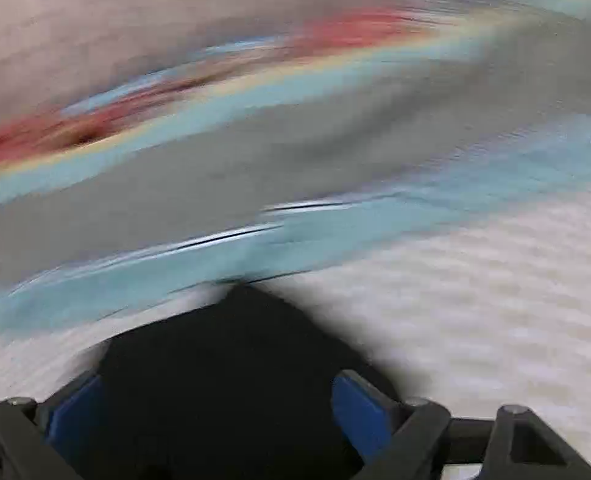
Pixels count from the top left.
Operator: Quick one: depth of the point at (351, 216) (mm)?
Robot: 429mm
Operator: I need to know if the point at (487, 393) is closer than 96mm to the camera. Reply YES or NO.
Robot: NO
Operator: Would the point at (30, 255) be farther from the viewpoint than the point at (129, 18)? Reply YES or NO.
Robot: NO
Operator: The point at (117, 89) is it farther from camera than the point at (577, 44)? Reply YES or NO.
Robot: YES
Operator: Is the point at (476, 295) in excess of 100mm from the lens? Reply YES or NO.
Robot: YES
